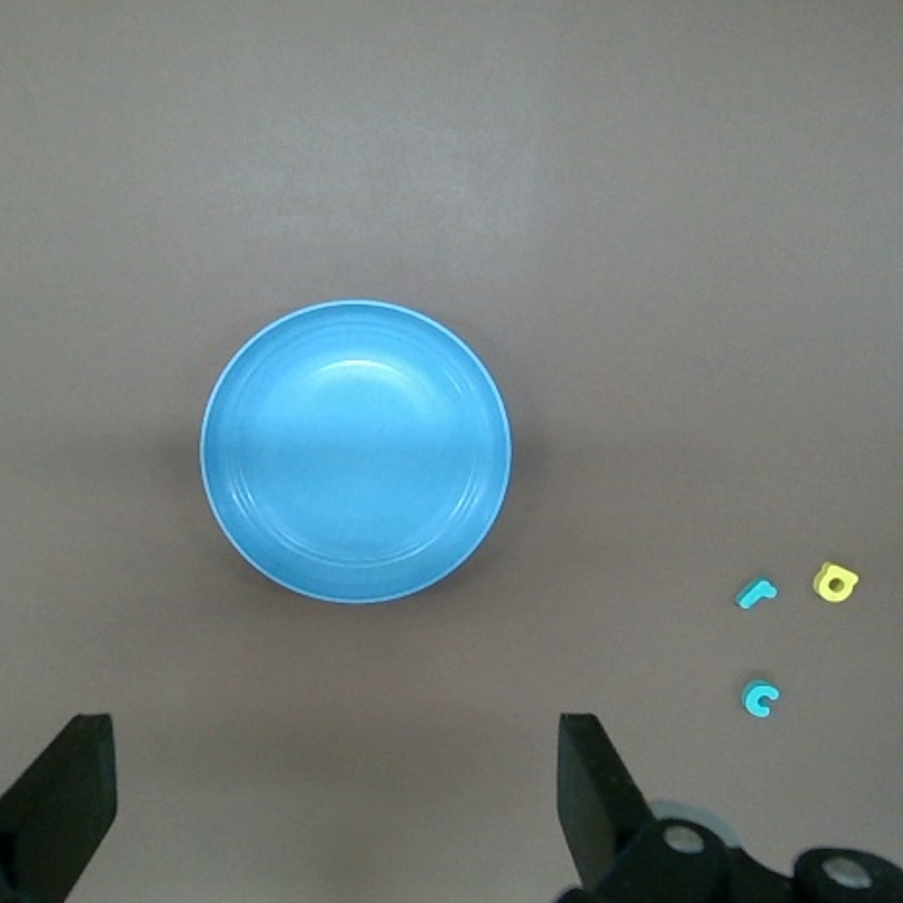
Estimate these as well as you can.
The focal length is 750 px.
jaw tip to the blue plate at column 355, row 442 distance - 339 millimeters
